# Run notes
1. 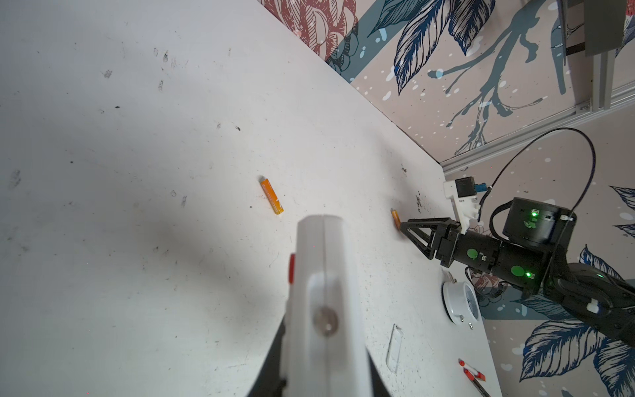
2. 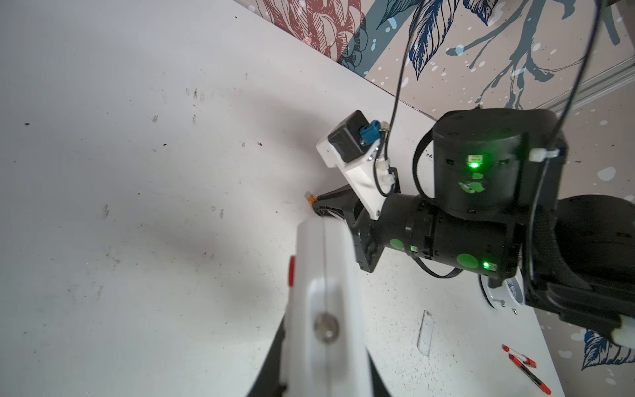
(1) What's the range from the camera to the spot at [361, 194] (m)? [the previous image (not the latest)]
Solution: It's roughly 0.421 m from the lens.
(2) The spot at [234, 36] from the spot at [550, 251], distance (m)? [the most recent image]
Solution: Around 0.447 m.
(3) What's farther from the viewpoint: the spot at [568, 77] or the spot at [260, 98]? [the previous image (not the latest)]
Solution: Looks like the spot at [568, 77].
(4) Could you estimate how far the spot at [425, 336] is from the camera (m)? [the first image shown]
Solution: Somewhere near 0.423 m.
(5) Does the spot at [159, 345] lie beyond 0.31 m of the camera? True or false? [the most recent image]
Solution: false
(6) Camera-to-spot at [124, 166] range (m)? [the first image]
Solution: Roughly 0.189 m from the viewpoint.
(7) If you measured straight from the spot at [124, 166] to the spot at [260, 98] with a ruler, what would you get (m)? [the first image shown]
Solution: It's about 0.187 m.
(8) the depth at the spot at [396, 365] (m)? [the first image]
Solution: The spot at [396, 365] sits about 0.343 m away.
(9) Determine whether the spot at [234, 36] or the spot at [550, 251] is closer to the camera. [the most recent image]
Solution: The spot at [550, 251] is closest.
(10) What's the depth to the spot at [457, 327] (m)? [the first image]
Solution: Around 0.525 m.
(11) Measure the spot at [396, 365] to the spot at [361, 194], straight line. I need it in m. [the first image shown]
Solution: About 0.260 m.
